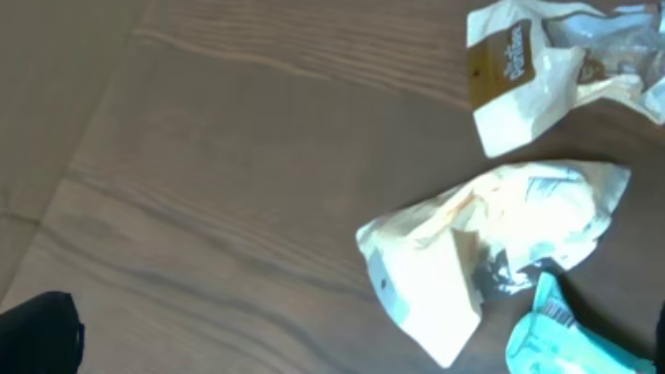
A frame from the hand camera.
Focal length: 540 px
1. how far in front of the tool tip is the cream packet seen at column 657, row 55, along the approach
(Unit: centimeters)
30.6 cm.
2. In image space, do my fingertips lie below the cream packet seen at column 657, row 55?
Yes.
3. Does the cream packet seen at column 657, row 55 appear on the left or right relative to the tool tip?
Right.
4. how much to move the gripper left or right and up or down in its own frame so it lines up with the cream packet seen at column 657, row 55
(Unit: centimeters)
23.7 cm to the right, 4.6 cm down.
